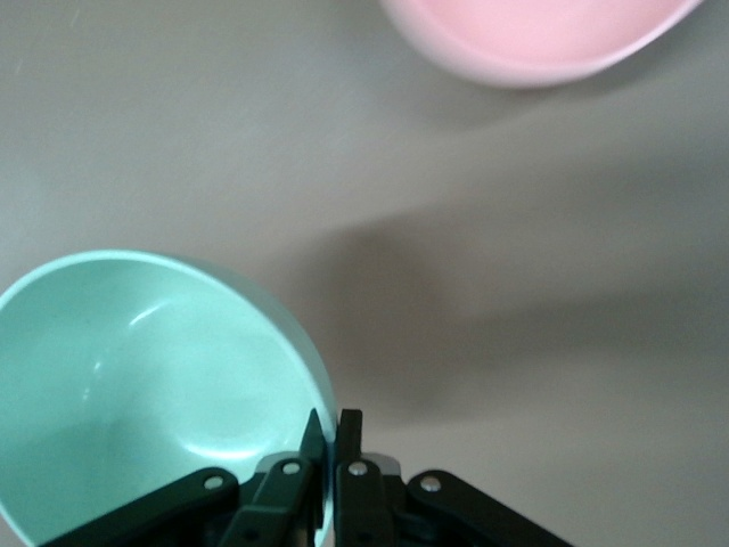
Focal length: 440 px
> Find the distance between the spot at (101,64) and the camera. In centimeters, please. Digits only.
26.7
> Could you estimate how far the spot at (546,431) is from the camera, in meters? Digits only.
0.270
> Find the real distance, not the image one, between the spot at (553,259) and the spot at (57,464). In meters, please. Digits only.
0.246
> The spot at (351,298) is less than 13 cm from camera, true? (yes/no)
No
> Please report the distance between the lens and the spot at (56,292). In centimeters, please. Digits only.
14.6
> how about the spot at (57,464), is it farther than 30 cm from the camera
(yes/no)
No
